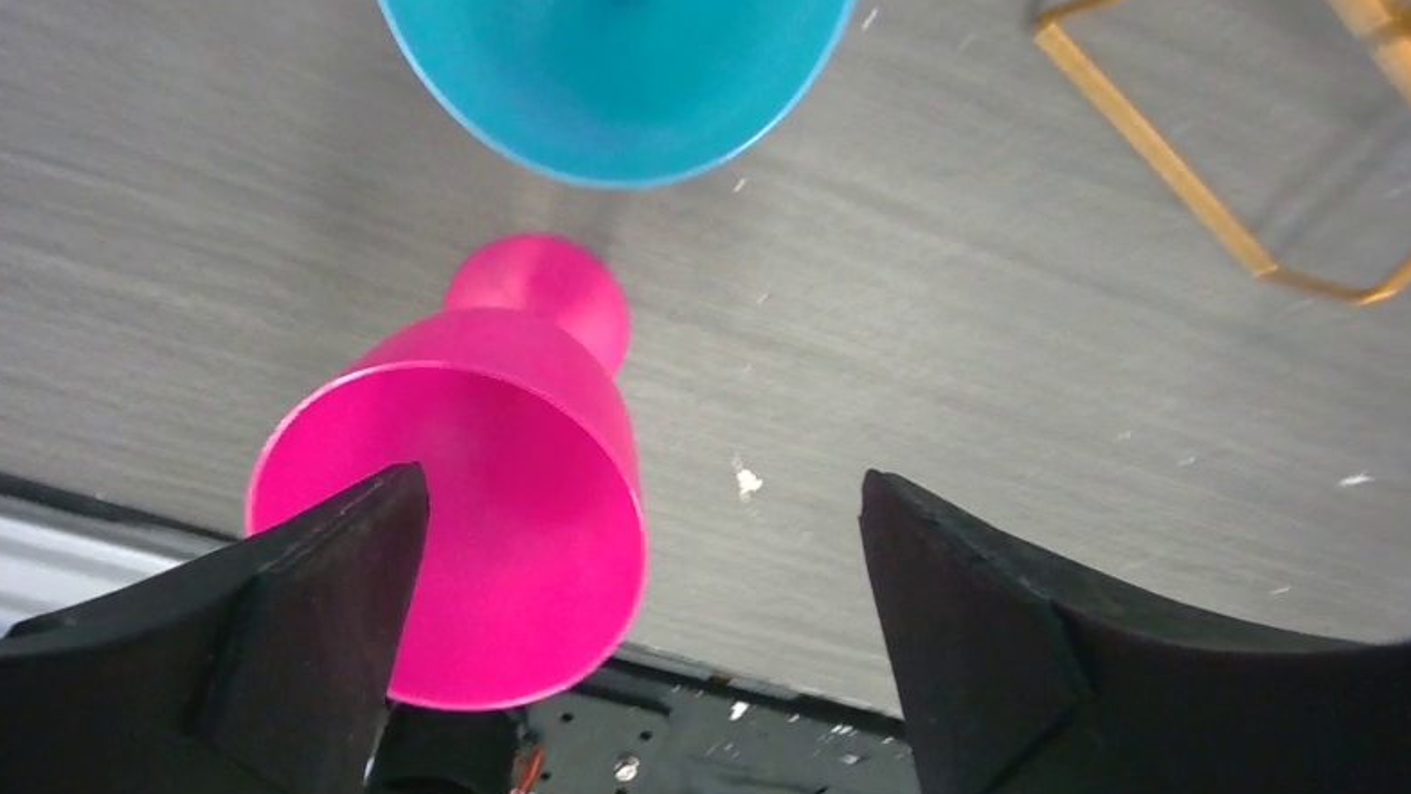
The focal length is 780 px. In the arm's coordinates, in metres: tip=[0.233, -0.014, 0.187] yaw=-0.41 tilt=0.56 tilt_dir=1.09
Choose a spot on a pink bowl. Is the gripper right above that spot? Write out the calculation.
Pink bowl: pixel (557, 568)
Spot straight below the gripper: (636, 455)
Gap right in the image ~ -0.019 m
Gap up in the image ~ -0.043 m
Image right, in the arm's axes = (cos(yaw), sin(yaw)) = (cos(-0.41), sin(-0.41)) = (0.917, -0.399)
Image up, in the arm's axes = (-sin(yaw), cos(yaw)) = (0.399, 0.917)
Move = gap right * image right + gap up * image up = -0.019 * (0.917, -0.399) + (-0.043) * (0.399, 0.917) = (-0.035, -0.032) m
Goal = tip + move = (0.233, -0.014) + (-0.035, -0.032) = (0.198, -0.046) m
Length of the move = sqrt((-0.035)**2 + (-0.032)**2) = 0.047 m
Lined up (within 0.02 m)? 0.047 >= 0.02, so no
